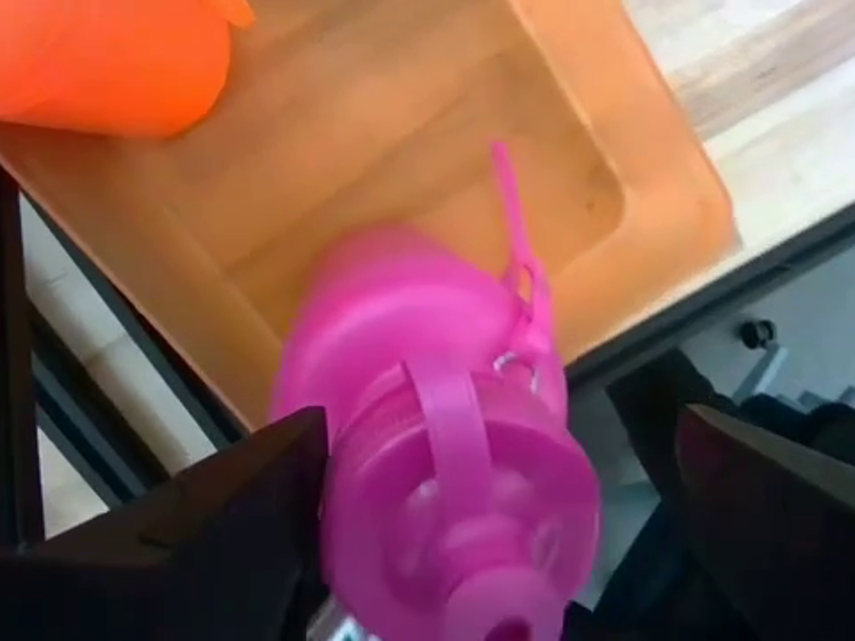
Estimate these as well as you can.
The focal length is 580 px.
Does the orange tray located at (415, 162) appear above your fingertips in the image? yep
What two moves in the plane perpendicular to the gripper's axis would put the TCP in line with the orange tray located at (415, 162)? 2.7 centimeters left; 3.7 centimeters up
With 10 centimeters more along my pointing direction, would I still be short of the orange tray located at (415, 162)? yep
